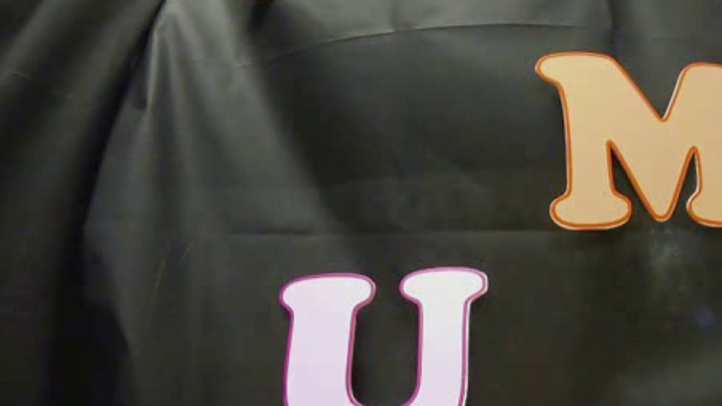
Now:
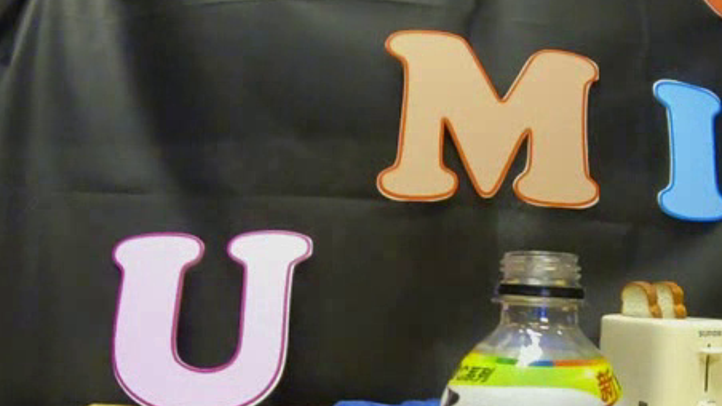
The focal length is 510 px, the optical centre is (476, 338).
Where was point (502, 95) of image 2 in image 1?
[661, 113]
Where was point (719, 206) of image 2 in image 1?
out of view
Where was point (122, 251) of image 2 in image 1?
[289, 293]
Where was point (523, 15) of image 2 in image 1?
[661, 29]
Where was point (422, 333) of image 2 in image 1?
[603, 366]
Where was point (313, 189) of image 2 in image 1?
[483, 222]
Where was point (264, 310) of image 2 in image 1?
[442, 349]
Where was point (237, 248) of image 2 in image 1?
[409, 286]
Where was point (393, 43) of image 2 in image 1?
[544, 68]
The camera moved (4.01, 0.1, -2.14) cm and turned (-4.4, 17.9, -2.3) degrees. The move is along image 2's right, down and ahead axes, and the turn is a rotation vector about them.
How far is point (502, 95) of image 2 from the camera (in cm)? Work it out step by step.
In image 1: (661, 113)
Lens distortion: too large to triangulate
Estimated depth ≈ 70.4 cm
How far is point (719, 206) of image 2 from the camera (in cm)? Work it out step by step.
In image 1: out of view, so can't triangulate
Estimated depth ≈ 81.2 cm
